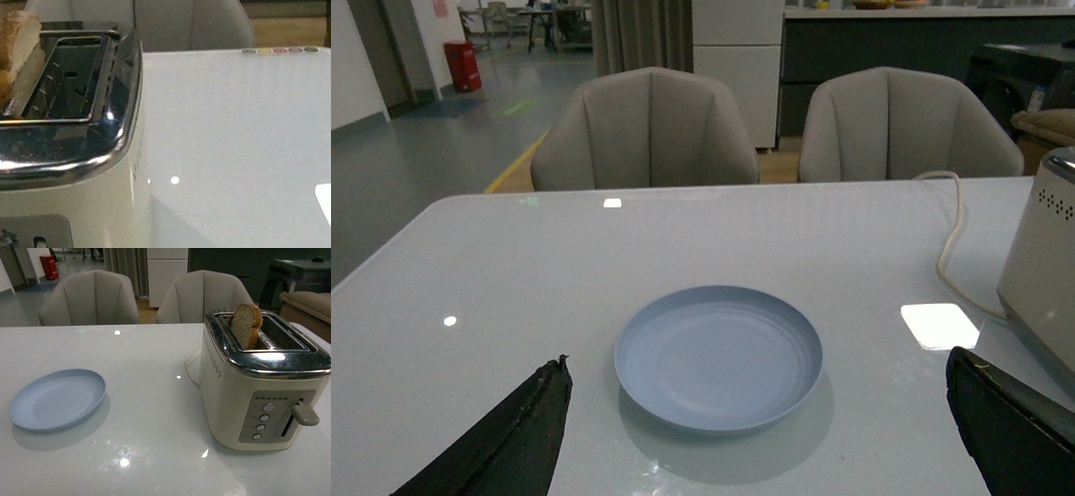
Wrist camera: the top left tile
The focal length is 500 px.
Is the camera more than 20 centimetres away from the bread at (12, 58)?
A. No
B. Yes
B
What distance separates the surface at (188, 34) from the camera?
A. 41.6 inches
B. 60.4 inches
A
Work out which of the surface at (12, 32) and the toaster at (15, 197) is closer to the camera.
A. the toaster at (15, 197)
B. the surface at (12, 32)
A
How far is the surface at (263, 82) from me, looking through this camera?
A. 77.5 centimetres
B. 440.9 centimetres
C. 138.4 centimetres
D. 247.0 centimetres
A
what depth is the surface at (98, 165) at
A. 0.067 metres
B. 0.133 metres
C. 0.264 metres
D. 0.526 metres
C
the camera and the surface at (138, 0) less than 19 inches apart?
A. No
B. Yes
A
